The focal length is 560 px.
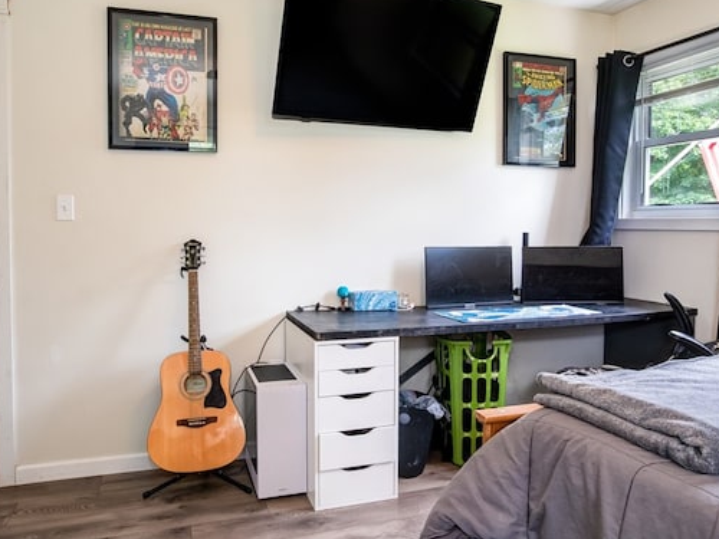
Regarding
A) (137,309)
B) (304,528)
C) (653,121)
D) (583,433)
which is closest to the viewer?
(583,433)

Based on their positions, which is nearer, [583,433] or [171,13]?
[583,433]

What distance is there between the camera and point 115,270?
2.56m

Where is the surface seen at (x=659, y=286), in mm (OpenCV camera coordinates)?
(1675, 93, 3157)

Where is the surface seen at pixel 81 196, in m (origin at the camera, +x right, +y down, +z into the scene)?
(-1.27, -0.34, 2.49)

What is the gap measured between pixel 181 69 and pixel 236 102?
0.94 feet

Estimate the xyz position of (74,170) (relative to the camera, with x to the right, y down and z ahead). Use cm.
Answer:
(-129, -45, 247)

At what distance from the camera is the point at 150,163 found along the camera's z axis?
8.43 ft

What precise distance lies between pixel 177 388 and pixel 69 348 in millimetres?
565

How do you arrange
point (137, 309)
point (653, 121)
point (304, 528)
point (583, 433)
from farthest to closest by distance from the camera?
point (653, 121) → point (137, 309) → point (304, 528) → point (583, 433)

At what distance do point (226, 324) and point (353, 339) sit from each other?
0.75 m

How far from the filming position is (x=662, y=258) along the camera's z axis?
10.2 feet

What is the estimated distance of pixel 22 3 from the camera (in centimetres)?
235

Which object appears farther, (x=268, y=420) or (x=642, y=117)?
(x=642, y=117)

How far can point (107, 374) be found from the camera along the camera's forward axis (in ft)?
8.47

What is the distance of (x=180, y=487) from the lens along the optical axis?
2.47 metres

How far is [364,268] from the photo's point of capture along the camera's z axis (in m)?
2.95

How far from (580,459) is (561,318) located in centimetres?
156

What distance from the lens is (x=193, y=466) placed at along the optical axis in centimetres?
234

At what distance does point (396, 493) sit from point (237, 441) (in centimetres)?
71

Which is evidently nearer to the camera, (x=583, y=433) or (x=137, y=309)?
(x=583, y=433)

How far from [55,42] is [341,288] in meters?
1.73

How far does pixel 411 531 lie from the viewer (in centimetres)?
217
